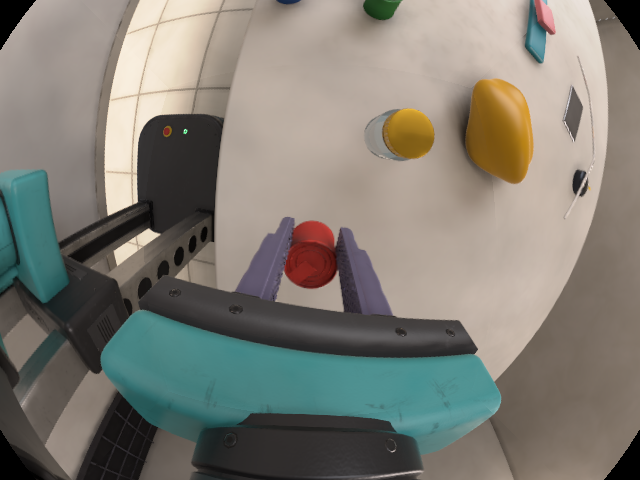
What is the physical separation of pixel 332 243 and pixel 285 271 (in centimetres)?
5.1

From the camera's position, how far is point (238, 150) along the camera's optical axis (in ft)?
0.97

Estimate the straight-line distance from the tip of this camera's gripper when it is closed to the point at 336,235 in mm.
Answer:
146

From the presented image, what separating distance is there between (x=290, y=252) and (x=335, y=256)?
4.0 centimetres

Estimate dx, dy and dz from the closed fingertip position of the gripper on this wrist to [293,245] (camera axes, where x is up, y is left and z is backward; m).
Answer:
(-0.010, 0.018, 0.019)

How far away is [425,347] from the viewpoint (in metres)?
0.07

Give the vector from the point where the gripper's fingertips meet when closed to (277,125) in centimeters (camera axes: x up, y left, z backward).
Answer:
(15.7, 5.6, -7.7)

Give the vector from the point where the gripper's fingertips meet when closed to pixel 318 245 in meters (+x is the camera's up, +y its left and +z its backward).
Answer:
(-0.010, -0.003, 0.015)

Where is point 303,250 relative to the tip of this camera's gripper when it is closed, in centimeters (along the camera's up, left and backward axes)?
(-1.5, 1.0, 1.3)

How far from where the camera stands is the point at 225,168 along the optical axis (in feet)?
1.01

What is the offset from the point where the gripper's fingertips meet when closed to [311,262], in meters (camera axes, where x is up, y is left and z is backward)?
(-0.026, 0.004, 0.008)

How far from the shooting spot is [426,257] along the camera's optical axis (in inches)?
14.50

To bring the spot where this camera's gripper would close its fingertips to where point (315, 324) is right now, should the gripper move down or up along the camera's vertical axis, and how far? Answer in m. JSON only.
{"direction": "down", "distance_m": 0.033}

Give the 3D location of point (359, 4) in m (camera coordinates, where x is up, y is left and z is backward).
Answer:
(0.359, -0.060, -0.202)

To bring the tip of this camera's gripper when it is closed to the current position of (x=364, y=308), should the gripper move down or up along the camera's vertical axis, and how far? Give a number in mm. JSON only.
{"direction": "down", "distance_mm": 38}

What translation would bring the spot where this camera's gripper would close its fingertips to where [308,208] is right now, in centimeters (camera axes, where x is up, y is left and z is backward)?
(4.2, 1.3, -12.5)

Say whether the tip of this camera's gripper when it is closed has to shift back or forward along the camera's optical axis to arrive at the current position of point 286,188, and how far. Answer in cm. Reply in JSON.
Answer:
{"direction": "forward", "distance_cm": 11.3}

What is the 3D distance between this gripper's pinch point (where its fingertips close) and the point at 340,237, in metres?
0.03

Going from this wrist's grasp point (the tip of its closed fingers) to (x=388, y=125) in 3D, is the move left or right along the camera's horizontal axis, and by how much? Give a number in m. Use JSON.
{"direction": "right", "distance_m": 0.072}

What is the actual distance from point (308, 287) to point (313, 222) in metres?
0.07
